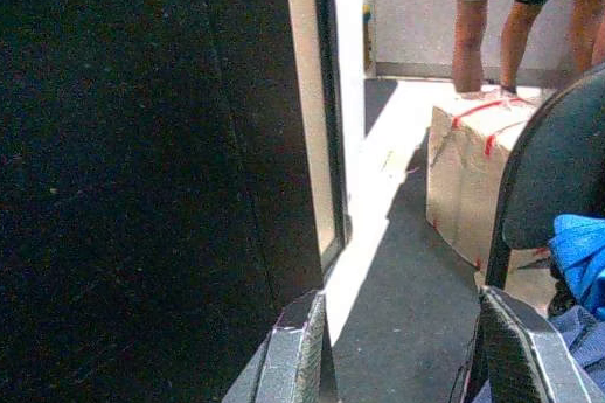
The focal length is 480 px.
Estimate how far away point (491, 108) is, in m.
1.064
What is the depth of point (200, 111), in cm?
22.3
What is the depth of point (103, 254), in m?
0.173
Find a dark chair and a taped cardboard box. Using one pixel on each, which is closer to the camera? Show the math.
Dark chair: at (561, 155), depth ≈ 43.0 cm
Taped cardboard box: at (473, 167), depth ≈ 105.6 cm
Comparison: 43.0 < 105.6
Closer: dark chair
